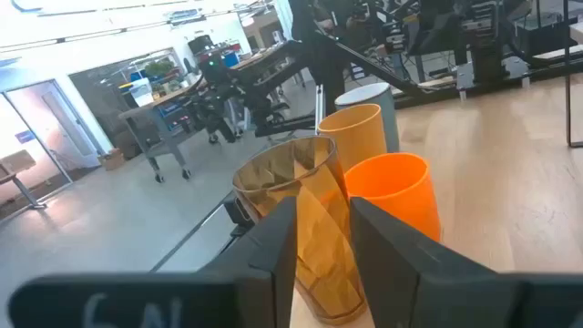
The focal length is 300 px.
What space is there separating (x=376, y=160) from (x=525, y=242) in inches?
6.08

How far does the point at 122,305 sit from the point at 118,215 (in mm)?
3651

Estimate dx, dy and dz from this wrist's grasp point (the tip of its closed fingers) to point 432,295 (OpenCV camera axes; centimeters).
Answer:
(1.6, 0.6, -5.5)

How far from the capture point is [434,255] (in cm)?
6.7

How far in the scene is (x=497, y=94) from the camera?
22.86 inches

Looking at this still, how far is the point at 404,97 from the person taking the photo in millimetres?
704

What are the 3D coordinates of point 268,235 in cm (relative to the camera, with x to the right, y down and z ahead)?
(-0.6, 1.9, 7.6)

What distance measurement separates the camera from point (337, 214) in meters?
0.198

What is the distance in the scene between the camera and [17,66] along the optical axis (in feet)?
13.672

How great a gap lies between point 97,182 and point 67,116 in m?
1.136

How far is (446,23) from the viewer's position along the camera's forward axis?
18.99 inches

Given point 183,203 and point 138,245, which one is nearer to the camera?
point 138,245

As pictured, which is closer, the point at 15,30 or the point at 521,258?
the point at 521,258

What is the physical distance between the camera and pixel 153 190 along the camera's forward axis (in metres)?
3.470

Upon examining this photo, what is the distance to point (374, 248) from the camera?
80mm

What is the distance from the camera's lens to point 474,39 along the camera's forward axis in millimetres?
523

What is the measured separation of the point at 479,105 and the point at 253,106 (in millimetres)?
564

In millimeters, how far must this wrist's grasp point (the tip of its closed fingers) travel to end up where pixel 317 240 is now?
95

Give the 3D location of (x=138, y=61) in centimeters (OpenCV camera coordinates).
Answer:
(-253.0, -167.1, 487.3)

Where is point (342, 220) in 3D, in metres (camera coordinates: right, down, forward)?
(0.036, 0.040, 0.202)

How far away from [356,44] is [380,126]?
384 millimetres

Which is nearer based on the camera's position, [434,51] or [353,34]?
[434,51]

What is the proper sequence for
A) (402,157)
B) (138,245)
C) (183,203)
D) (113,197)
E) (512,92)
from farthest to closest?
(113,197), (183,203), (138,245), (512,92), (402,157)

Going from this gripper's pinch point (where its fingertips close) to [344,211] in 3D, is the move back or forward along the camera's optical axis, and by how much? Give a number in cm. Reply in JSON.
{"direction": "forward", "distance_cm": 9.4}

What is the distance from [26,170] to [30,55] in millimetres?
1671

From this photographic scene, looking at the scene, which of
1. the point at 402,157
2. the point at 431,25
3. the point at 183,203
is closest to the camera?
the point at 402,157

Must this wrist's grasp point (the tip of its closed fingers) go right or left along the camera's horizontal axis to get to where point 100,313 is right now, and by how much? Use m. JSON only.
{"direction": "left", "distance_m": 0.033}
